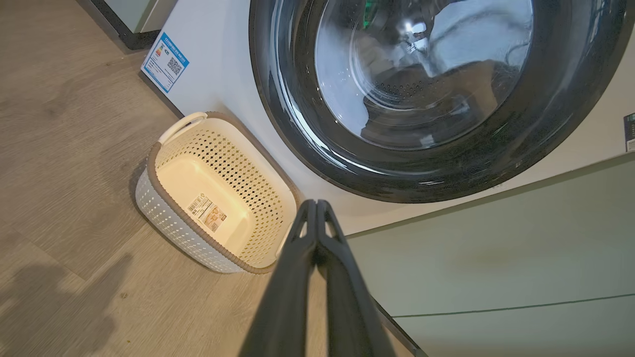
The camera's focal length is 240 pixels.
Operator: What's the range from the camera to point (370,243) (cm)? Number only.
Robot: 61.3
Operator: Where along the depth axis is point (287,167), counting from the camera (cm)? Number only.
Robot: 54.5
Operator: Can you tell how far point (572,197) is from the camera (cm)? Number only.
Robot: 38.9
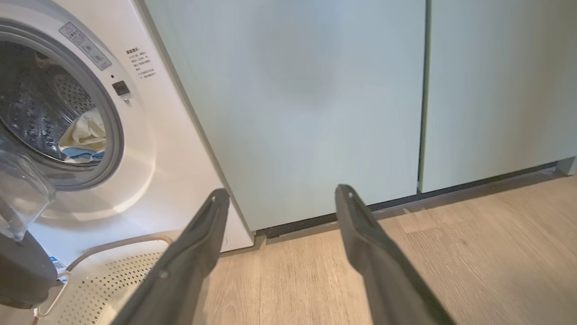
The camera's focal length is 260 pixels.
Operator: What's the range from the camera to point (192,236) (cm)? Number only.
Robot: 7.5
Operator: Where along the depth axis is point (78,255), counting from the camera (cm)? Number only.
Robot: 63.6
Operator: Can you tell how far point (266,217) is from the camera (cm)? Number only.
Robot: 60.8
